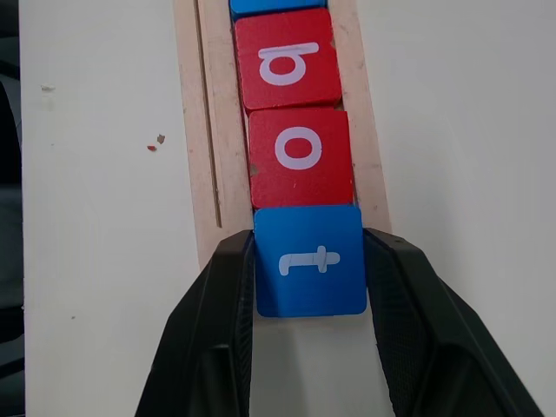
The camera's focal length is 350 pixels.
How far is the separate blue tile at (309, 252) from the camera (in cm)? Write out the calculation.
True span ~ 3.0 cm
Edges: (308, 207), (312, 315)
Apparent span = sqrt((312 - 308)**2 + (315 - 207)**2) = 108 px
Depth = focal length * true span / apparent span = 350 * 3.0 / 108 = 9.7 cm
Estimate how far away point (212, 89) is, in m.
0.118
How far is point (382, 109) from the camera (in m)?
0.121
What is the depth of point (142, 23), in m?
0.124
